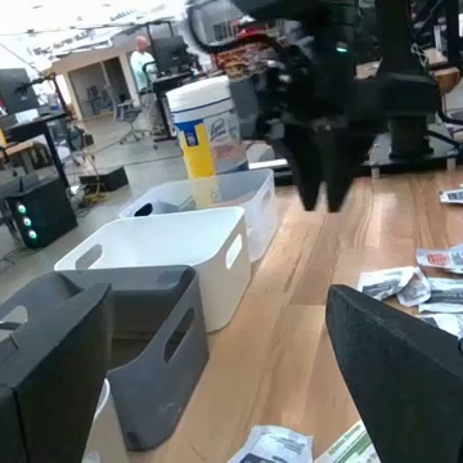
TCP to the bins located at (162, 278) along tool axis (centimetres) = 25.8
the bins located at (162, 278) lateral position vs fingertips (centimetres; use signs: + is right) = -3.8
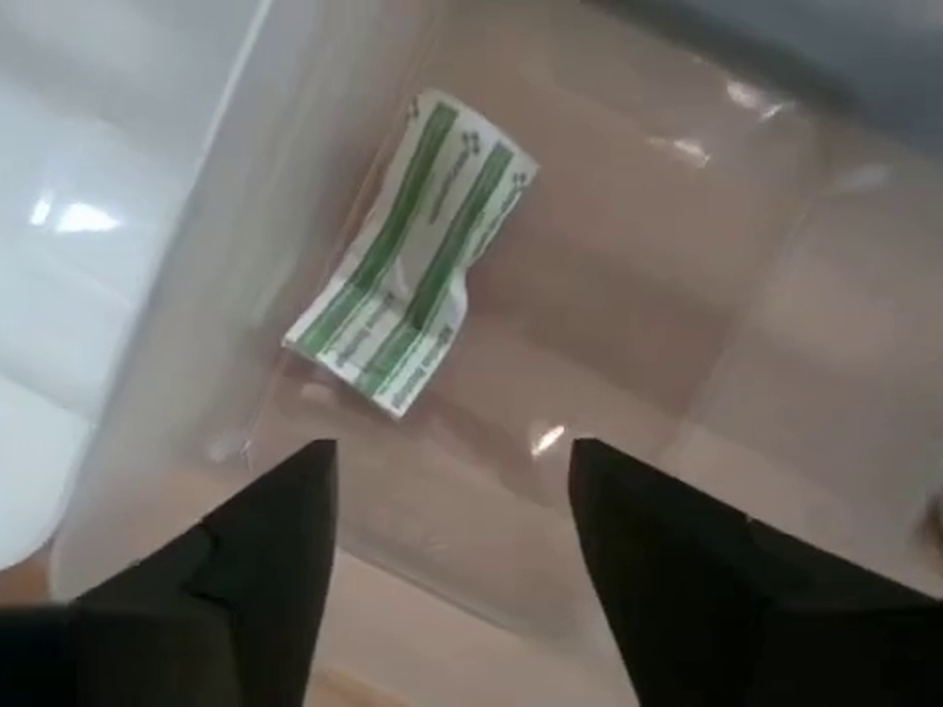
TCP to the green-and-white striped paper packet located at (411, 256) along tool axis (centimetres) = 9.2
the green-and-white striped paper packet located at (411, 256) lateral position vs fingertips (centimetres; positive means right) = -0.9
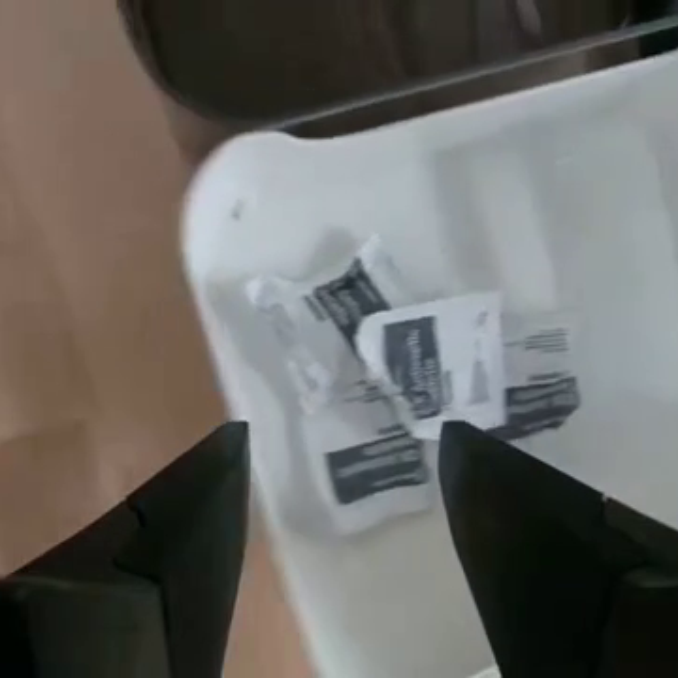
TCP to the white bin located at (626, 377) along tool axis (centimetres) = 11.9
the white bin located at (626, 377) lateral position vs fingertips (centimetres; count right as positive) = +11.5
